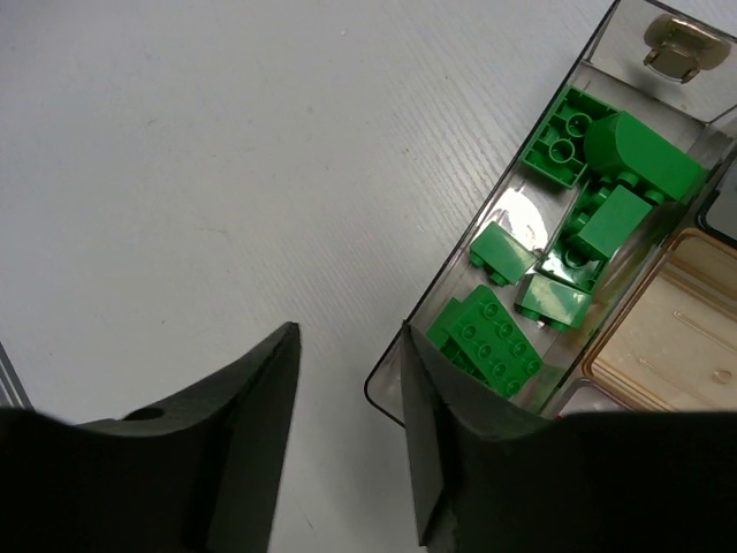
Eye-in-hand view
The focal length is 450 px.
| est. length of the small latch (cm) | 4 |
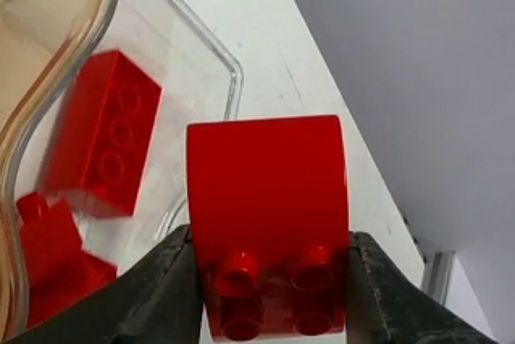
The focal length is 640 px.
| est. length of the red lego at (268, 205) (cm) | 5 |
